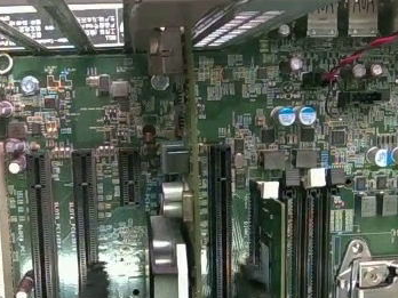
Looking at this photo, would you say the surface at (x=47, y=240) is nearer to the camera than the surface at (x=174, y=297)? No.
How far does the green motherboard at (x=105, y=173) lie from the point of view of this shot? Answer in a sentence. The green motherboard at (x=105, y=173) appears at a camera distance of 203 millimetres.
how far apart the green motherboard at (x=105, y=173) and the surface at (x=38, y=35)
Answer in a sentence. The distance separating the green motherboard at (x=105, y=173) and the surface at (x=38, y=35) is roughly 69 millimetres.
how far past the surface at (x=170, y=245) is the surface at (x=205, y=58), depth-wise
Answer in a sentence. The additional distance from the camera to the surface at (x=205, y=58), beyond the surface at (x=170, y=245), is 64 millimetres.
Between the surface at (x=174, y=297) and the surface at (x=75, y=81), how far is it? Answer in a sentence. The Euclidean distance from the surface at (x=75, y=81) to the surface at (x=174, y=297) measures 106 millimetres.
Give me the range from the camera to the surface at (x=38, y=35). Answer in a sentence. The camera sees the surface at (x=38, y=35) at a depth of 194 millimetres.
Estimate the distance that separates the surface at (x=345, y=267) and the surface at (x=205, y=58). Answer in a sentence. The 3D distance between the surface at (x=345, y=267) and the surface at (x=205, y=58) comes to 121 millimetres.
